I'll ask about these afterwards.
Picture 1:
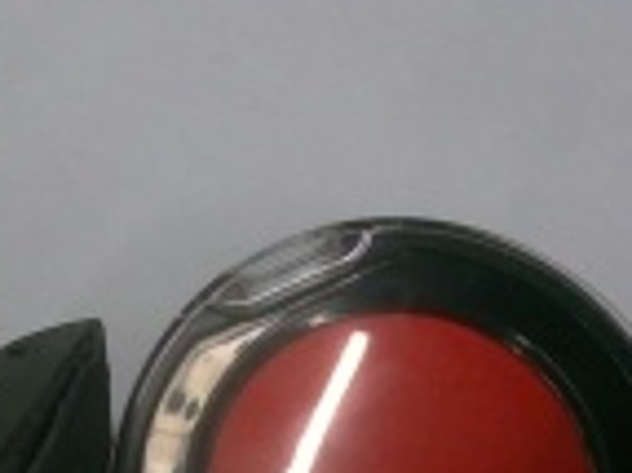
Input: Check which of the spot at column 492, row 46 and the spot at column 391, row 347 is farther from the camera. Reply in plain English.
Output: Of the pair the spot at column 492, row 46 and the spot at column 391, row 347, the one farther out is the spot at column 492, row 46.
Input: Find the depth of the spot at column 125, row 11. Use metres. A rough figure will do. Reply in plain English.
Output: From the lens, the spot at column 125, row 11 is about 0.19 meters away.
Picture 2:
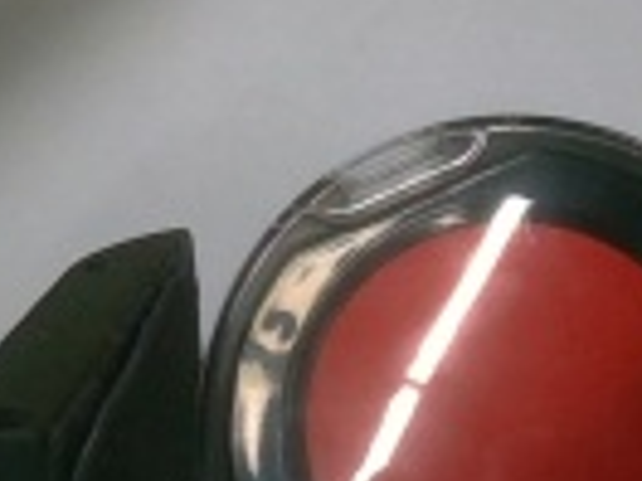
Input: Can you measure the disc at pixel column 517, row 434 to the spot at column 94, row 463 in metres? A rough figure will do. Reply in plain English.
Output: The distance separating the disc at pixel column 517, row 434 and the spot at column 94, row 463 is roughly 0.03 meters.
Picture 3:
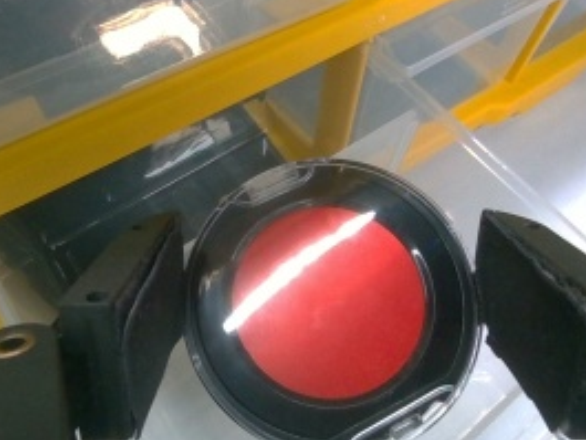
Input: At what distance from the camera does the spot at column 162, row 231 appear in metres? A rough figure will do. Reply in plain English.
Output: The depth of the spot at column 162, row 231 is 0.09 meters.
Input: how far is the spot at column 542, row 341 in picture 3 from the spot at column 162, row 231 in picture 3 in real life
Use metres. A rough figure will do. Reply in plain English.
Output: As the crow flies, the spot at column 162, row 231 in picture 3 to the spot at column 542, row 341 in picture 3 is 0.07 meters.
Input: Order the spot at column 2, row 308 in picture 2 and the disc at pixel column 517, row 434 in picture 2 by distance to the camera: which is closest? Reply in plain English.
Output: Of the two, the spot at column 2, row 308 in picture 2 and the disc at pixel column 517, row 434 in picture 2, the one nearest the camera is the disc at pixel column 517, row 434 in picture 2.
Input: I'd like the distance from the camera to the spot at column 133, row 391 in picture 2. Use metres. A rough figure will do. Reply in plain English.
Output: In camera coordinates, the spot at column 133, row 391 in picture 2 has a depth of 0.08 meters.
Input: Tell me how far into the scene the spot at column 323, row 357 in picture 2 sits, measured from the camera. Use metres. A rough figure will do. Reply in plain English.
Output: The spot at column 323, row 357 in picture 2 has a depth from the camera of 0.09 meters.
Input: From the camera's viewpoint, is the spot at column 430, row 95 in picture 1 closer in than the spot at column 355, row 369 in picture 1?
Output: no
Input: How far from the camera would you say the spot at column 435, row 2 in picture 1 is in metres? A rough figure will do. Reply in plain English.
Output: From the look of it, the spot at column 435, row 2 in picture 1 is 0.20 meters from the camera.
